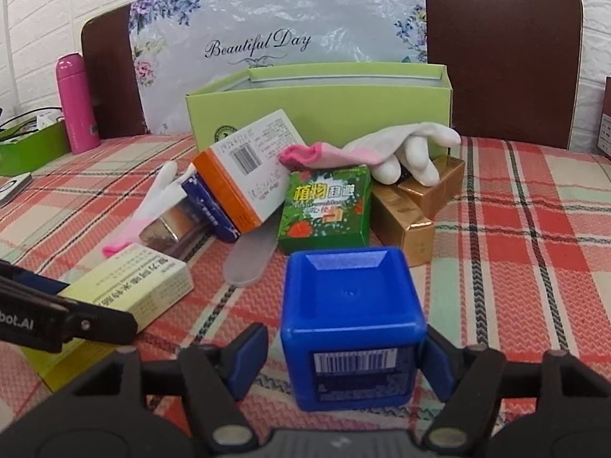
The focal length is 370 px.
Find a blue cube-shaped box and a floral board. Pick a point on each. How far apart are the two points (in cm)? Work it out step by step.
Blue cube-shaped box: at (351, 316), depth ≈ 11.5 cm
Floral board: at (280, 39), depth ≈ 44.7 cm
Offset across the image ≈ 31.5 cm
Depth offset = 44.7 − 11.5 = 33.2 cm
Total distance = √(offset across the image² + depth offset²) = √(31.5² + 33.2²) = 45.8 cm
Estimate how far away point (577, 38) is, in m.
0.34
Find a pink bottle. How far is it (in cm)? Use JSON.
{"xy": [74, 104], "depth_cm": 51.0}
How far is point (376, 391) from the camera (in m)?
0.13
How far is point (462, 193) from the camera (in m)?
0.32
